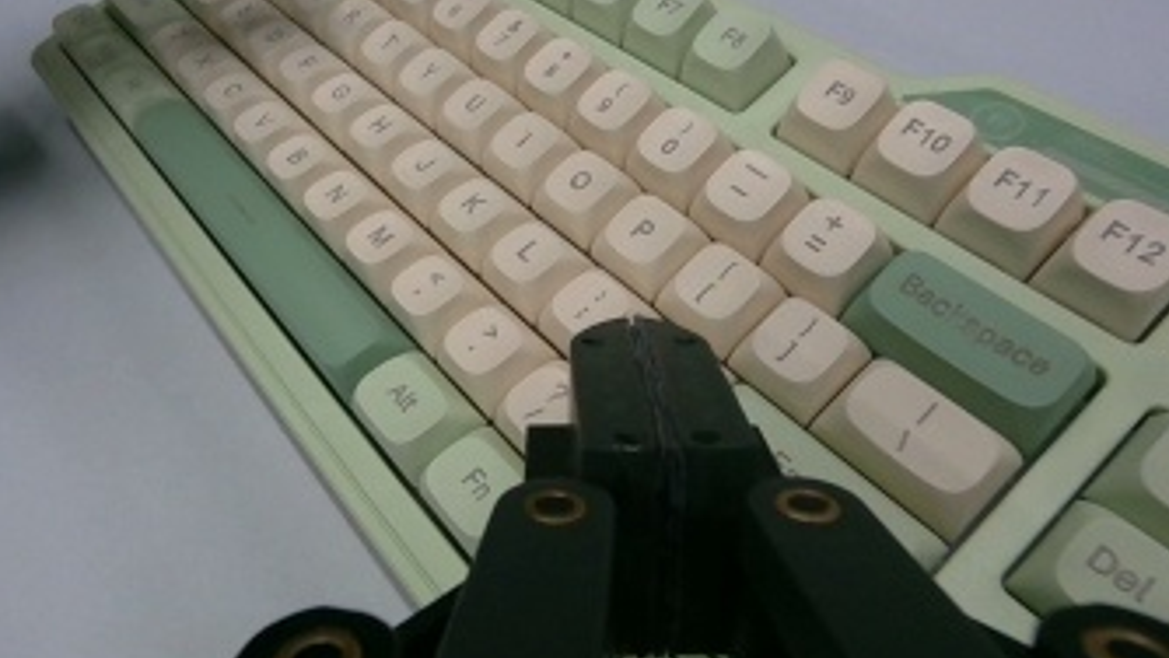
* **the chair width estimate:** Chair not found
